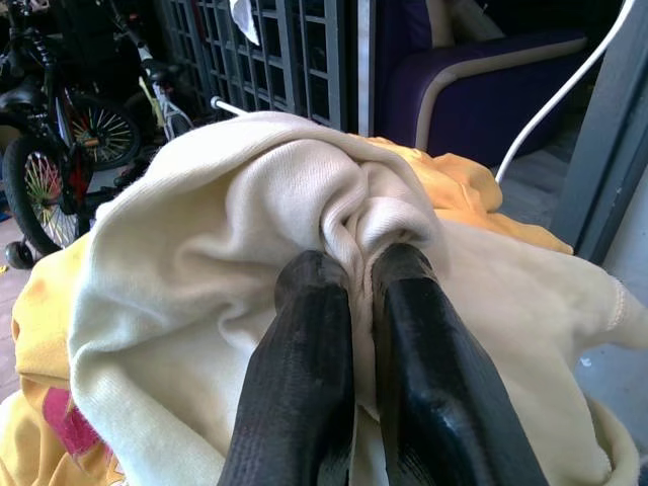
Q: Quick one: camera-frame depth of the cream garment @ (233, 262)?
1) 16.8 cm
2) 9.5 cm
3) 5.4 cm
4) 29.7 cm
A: 2)
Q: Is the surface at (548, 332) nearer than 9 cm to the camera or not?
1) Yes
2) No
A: 2)
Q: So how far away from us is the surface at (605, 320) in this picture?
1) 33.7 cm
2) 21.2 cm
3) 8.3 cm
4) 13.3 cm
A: 4)
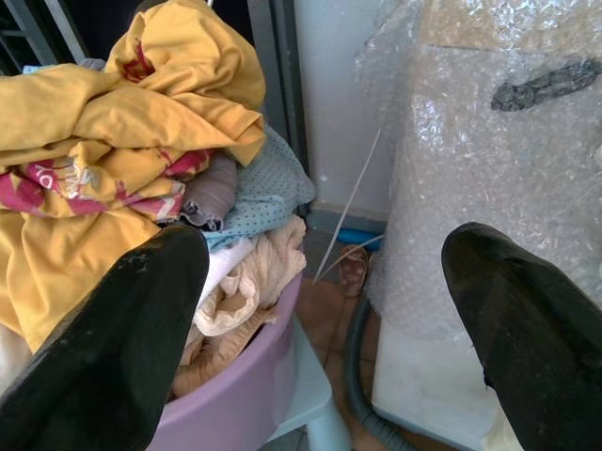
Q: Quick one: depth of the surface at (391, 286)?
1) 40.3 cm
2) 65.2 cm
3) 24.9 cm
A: 1)
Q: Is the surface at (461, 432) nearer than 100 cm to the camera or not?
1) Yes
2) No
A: 1)
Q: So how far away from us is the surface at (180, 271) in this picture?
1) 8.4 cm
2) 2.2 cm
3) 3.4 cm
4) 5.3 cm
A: 1)
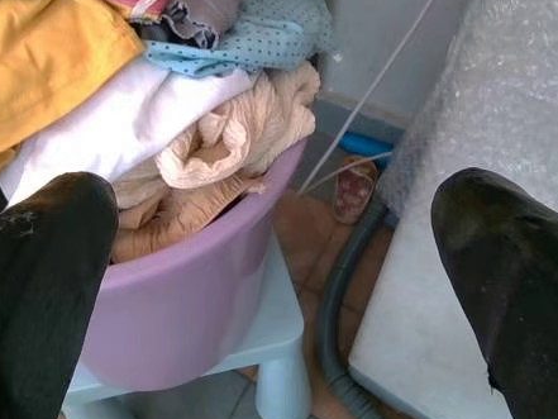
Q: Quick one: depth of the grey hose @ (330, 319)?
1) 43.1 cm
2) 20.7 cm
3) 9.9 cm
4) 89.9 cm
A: 4)
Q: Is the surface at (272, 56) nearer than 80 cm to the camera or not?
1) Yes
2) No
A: 1)
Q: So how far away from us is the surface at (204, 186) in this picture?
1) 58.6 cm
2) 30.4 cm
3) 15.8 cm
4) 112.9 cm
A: 2)
